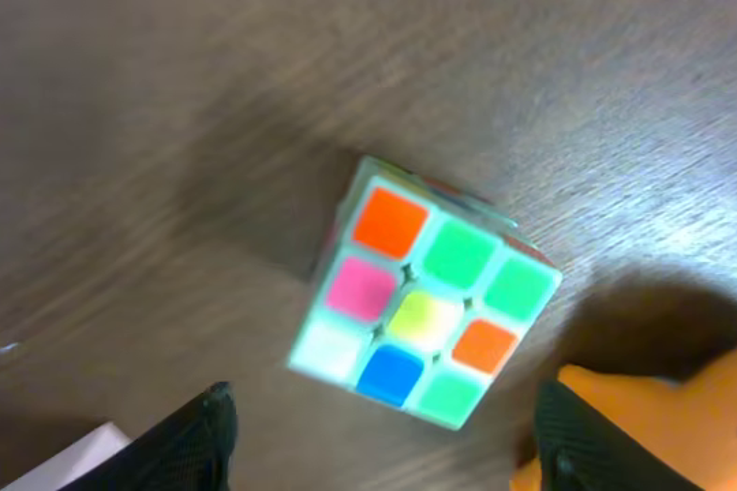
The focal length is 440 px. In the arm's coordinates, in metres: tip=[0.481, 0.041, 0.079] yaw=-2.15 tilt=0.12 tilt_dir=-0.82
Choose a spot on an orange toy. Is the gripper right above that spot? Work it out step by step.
Orange toy: pixel (713, 434)
Where the gripper would land: (371, 341)
Gap right in the picture ≈ 0.119 m
Gap up in the picture ≈ -0.047 m
Picture right, in the arm's axes = (cos(yaw), sin(yaw)) = (cos(-2.15), sin(-2.15)) = (-0.547, -0.837)
Picture up, in the arm's axes = (-sin(yaw), cos(yaw)) = (0.837, -0.547)
Move = gap right × picture right + gap up × picture up = 0.119 × (-0.547, -0.837) + (-0.047) × (0.837, -0.547) = (-0.104, -0.074) m
New position = tip + move = (0.481, 0.041) + (-0.104, -0.074) = (0.377, -0.033) m
Length of the move = √((-0.104)² + (-0.074)²) = 0.128 m
Lined up (within 0.02 m)? 0.128 ≥ 0.02, so no
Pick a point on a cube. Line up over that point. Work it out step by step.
Cube: pixel (437, 284)
Where the gripper would land: (371, 341)
Gap right in the picture ≈ 0.017 m
Gap up in the picture ≈ 0.017 m
Picture right, in the arm's axes = (cos(yaw), sin(yaw)) = (cos(-2.15), sin(-2.15)) = (-0.547, -0.837)
Picture up, in the arm's axes = (-sin(yaw), cos(yaw)) = (0.837, -0.547)
Move = gap right × picture right + gap up × picture up = 0.017 × (-0.547, -0.837) + 0.017 × (0.837, -0.547) = (0.005, -0.024) m
New position = tip + move = (0.481, 0.041) + (0.005, -0.024) = (0.486, 0.017) m
Length of the move = √(0.005² + (-0.024)²) = 0.025 m
Lined up to begin with (within 0.02 m)? 0.025 ≥ 0.02, so no
